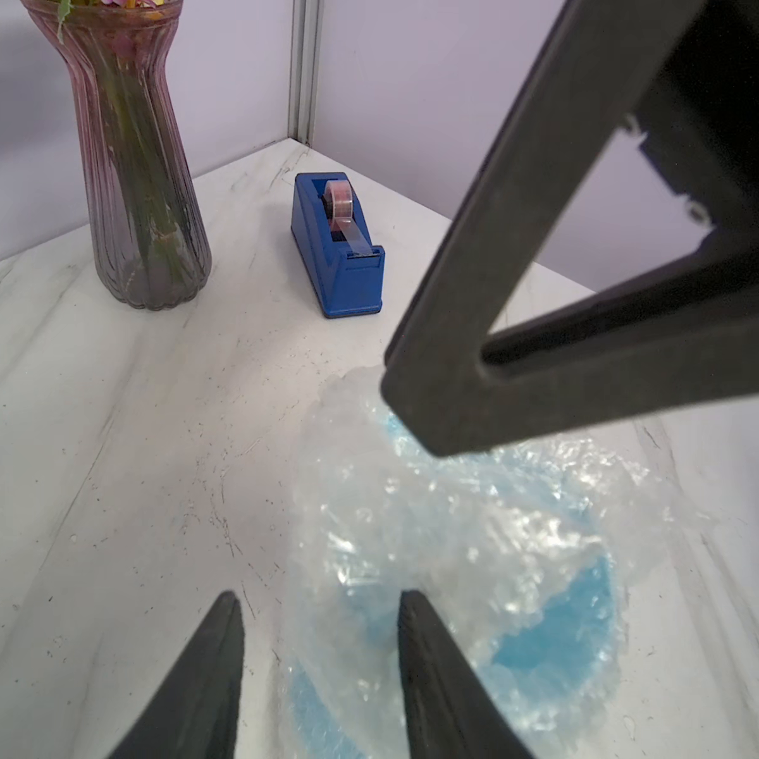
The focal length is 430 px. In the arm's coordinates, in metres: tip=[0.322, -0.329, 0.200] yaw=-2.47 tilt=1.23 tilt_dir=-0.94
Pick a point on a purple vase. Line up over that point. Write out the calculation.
Purple vase: at (111, 43)
Going straight down, the gripper lands at: (294, 723)
Error right in the image: about -0.135 m
Error up in the image: about 0.284 m
Image right, in the arm's axes = (cos(yaw), sin(yaw)) = (cos(-2.47), sin(-2.47)) = (-0.783, -0.622)
Image up, in the arm's axes = (-sin(yaw), cos(yaw)) = (0.622, -0.783)
Move = error right * image right + error up * image up = -0.135 * (-0.783, -0.622) + 0.284 * (0.622, -0.783) = (0.282, -0.138) m
Goal = tip + move = (0.322, -0.329) + (0.282, -0.138) = (0.604, -0.467) m
Distance to move = sqrt(0.282^2 + (-0.138)^2) = 0.314 m
Lined up already (within 0.02 m)? 0.314 >= 0.02, so no
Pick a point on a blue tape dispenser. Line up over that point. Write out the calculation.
Blue tape dispenser: at (343, 262)
Going straight down, the gripper lands at: (294, 723)
Error right in the image: about 0.024 m
Error up in the image: about 0.304 m
Image right, in the arm's axes = (cos(yaw), sin(yaw)) = (cos(-2.47), sin(-2.47)) = (-0.783, -0.622)
Image up, in the arm's axes = (-sin(yaw), cos(yaw)) = (0.622, -0.783)
Move = error right * image right + error up * image up = 0.024 * (-0.783, -0.622) + 0.304 * (0.622, -0.783) = (0.170, -0.253) m
Goal = tip + move = (0.322, -0.329) + (0.170, -0.253) = (0.492, -0.582) m
Distance to move = sqrt(0.170^2 + (-0.253)^2) = 0.305 m
Lined up already (within 0.02 m)? 0.305 >= 0.02, so no
